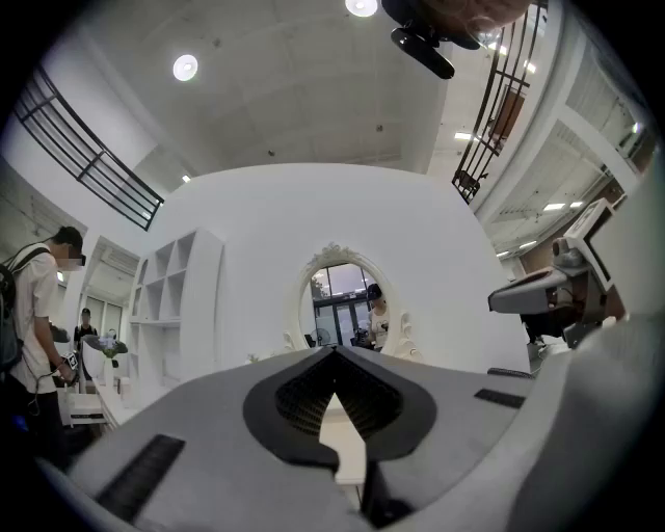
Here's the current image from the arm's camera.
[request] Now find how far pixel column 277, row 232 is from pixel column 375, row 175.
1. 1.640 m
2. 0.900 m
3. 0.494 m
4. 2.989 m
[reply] 2.
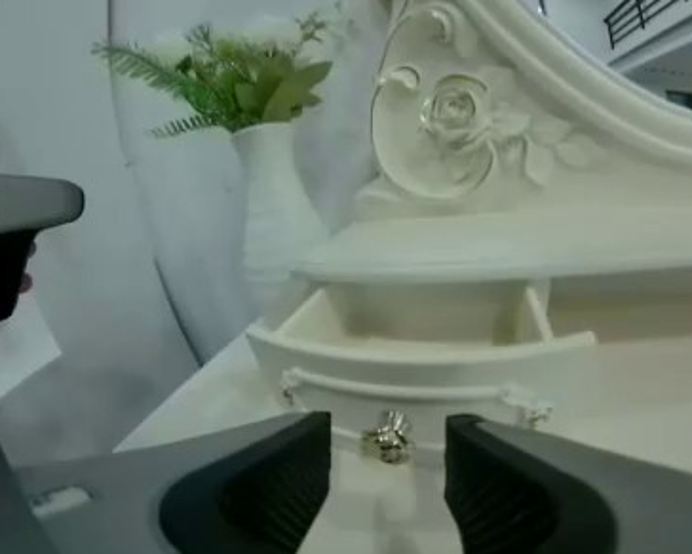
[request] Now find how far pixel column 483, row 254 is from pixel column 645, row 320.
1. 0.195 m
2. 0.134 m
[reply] 1.
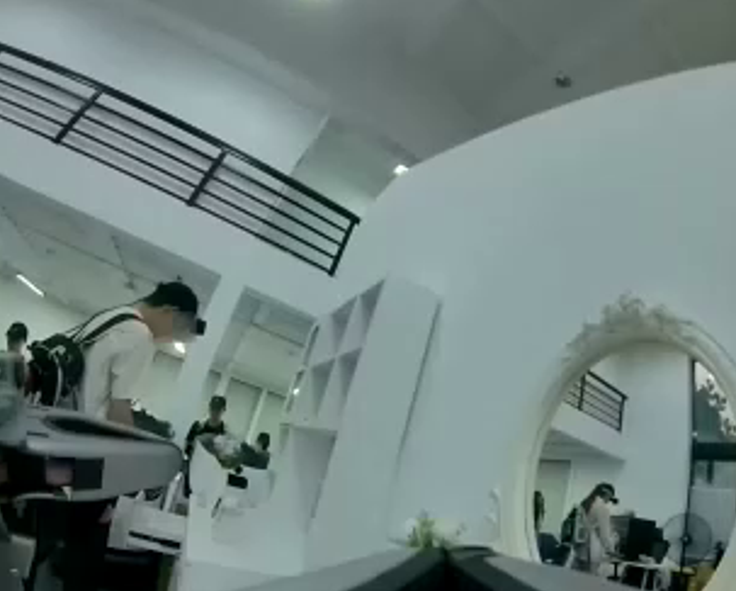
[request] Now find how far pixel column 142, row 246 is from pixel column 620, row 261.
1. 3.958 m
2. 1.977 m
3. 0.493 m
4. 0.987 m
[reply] 1.
